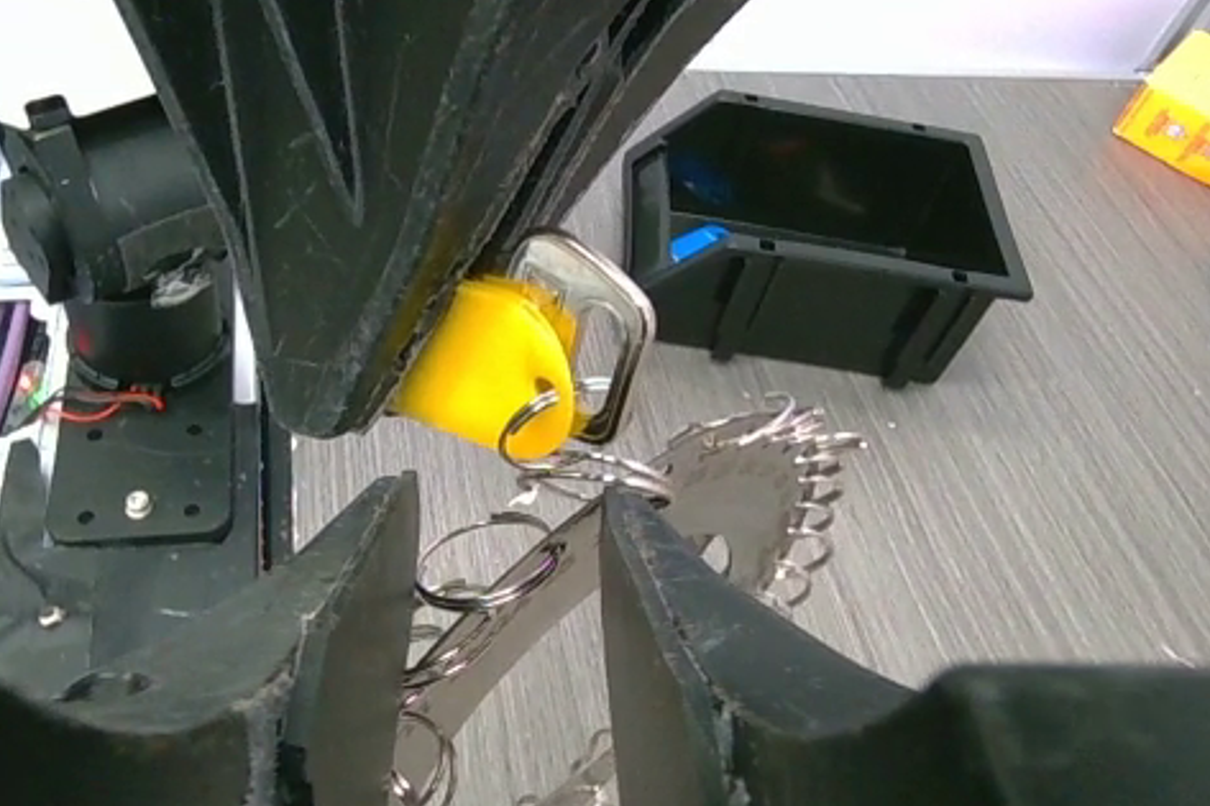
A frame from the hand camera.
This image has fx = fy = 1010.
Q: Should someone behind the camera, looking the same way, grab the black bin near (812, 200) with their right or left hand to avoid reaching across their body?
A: right
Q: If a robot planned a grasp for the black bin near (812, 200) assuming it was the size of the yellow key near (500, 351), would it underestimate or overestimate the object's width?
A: underestimate
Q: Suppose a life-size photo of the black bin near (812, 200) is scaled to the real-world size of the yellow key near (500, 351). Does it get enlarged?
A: no
